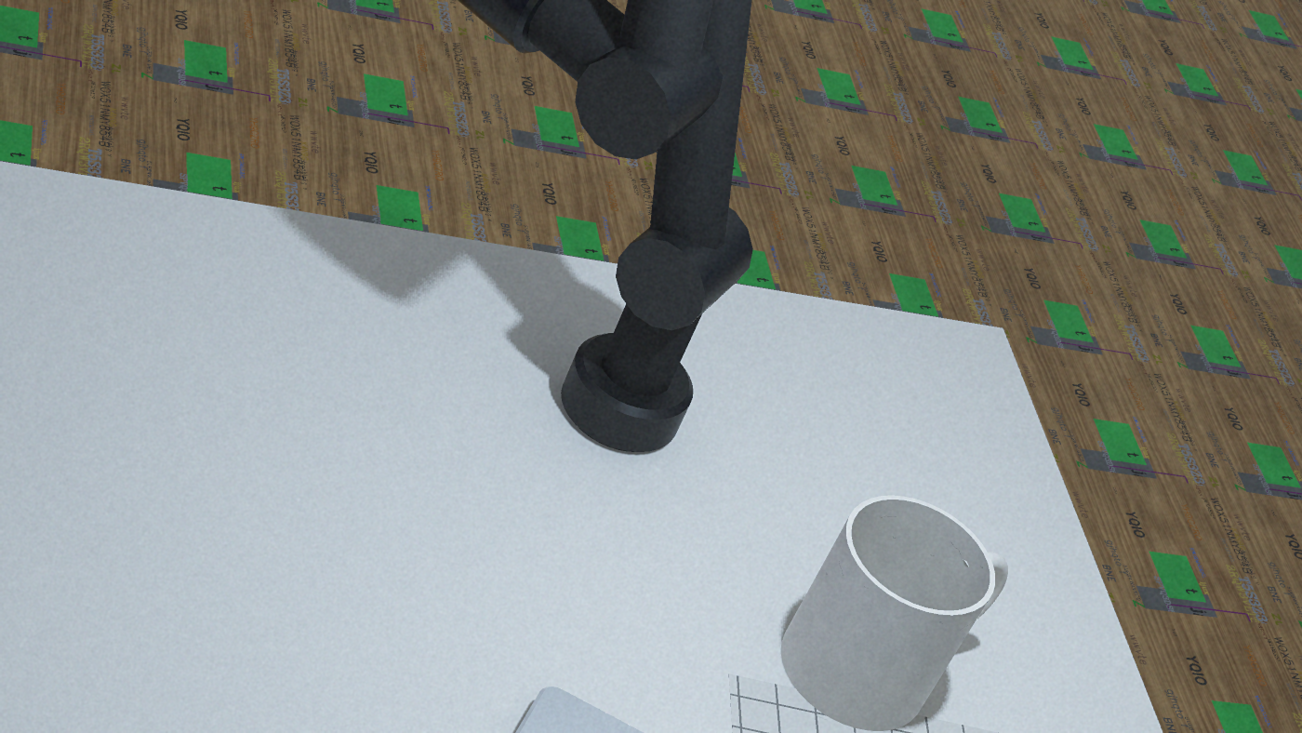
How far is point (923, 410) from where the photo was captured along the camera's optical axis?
151.9cm

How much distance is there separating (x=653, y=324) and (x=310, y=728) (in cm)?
31.7

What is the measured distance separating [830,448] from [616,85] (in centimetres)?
33.5

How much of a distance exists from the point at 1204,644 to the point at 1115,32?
1372 mm

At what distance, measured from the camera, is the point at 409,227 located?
9.055 ft

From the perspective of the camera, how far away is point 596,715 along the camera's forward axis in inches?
47.61

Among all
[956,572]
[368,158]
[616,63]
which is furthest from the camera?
[368,158]

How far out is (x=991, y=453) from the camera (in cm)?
151.0

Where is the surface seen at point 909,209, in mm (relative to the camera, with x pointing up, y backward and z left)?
(210, -3154, -346)

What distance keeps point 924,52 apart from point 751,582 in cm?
225.5

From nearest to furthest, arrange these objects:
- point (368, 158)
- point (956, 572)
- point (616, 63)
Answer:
point (616, 63) < point (956, 572) < point (368, 158)

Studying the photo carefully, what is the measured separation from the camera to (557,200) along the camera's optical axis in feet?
9.513

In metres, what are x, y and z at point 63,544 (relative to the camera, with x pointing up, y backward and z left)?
(-0.090, -1.191, 0.298)

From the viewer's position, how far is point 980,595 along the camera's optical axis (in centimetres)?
126.8

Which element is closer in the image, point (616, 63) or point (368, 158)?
point (616, 63)

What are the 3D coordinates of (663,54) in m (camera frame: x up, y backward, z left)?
(0.162, -1.219, -0.007)

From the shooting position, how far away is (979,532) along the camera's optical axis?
4.742 ft

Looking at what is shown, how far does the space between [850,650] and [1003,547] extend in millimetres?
222

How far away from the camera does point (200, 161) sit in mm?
2720

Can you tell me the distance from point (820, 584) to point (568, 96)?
6.177 ft

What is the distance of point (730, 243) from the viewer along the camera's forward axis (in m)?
1.331

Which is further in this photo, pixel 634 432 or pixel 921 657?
pixel 634 432
